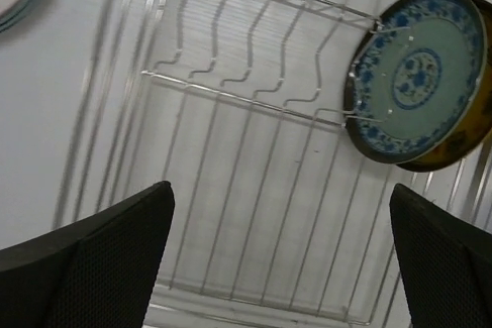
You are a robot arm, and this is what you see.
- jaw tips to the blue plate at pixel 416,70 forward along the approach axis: 18.1 cm.
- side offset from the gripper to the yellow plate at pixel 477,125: Right 14.1 cm.
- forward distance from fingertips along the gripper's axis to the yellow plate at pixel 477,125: 11.9 cm.
